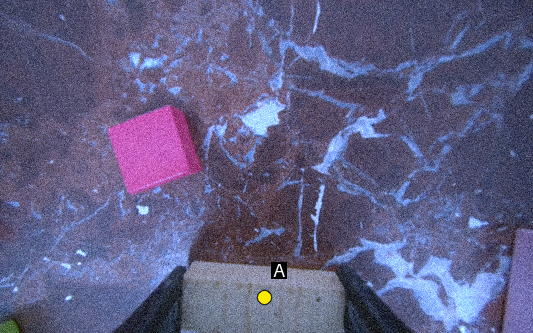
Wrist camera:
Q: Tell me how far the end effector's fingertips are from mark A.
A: ~0.011 m
